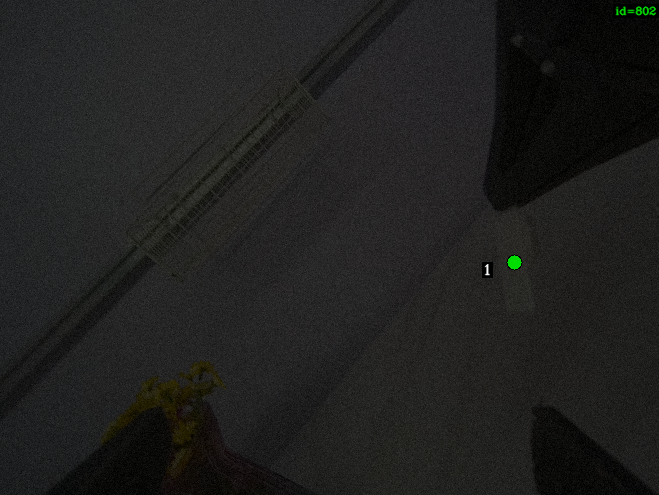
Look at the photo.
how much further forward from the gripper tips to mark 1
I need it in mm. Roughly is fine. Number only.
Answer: 71
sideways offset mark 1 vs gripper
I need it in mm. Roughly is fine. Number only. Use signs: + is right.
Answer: 70
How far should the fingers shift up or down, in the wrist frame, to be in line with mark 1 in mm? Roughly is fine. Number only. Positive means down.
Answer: -2
